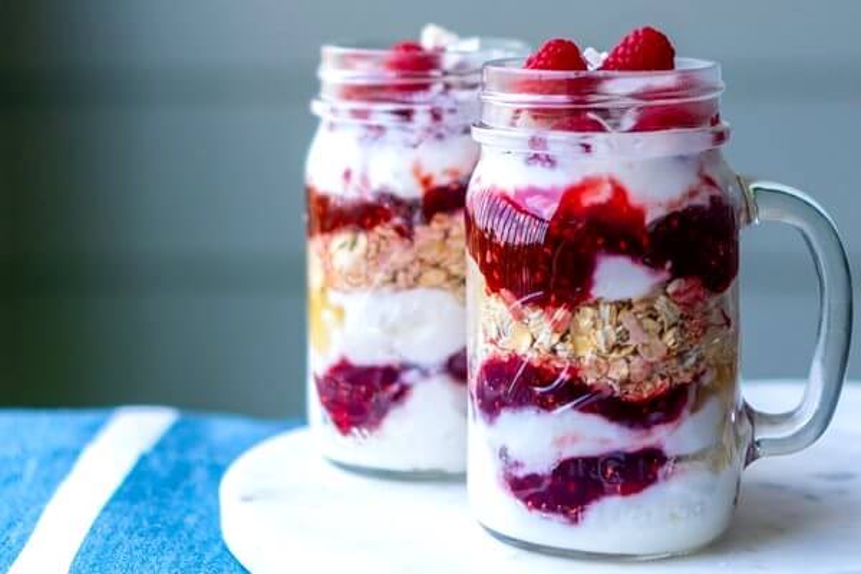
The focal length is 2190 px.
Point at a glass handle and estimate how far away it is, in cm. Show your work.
Position in the image: (830, 322)
Edges: (807, 195), (807, 445)
Size in pixels = 445 - 195 = 250 px
Real size ≈ 7.0 cm
Distance = focal length × real size / size in pixels = 2190 × 7.0 / 250 = 61.3 cm
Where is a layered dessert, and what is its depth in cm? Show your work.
Position in the image: (604, 322)
Edges: (591, 50), (604, 550)
Size in pixels = √((604 - 591)² + (550 - 50)²) = 500 px
Real size ≈ 13.3 cm
Distance = focal length × real size / size in pixels = 2190 × 13.3 / 500 = 58.3 cm
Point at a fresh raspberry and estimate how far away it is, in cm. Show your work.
Position in the image: (642, 52)
Edges: (604, 60), (672, 46)
Size in pixels = √((672 - 604)² + (60 - 46)²) = 69 px
Real size ≈ 1.8 cm
Distance = focal length × real size / size in pixels = 2190 × 1.8 / 69 = 57.1 cm
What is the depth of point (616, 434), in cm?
58.2
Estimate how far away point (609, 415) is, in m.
0.58
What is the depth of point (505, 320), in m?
0.59
